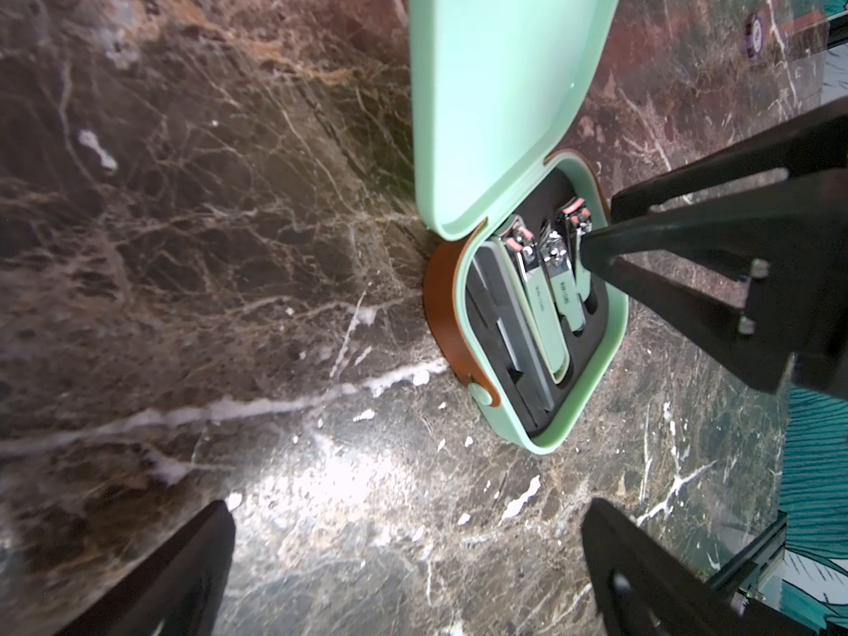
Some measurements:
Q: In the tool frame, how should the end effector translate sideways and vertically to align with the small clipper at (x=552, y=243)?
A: right: 2.6 inches, up: 1.6 inches
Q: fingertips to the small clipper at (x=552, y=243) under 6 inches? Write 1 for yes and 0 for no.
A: 1
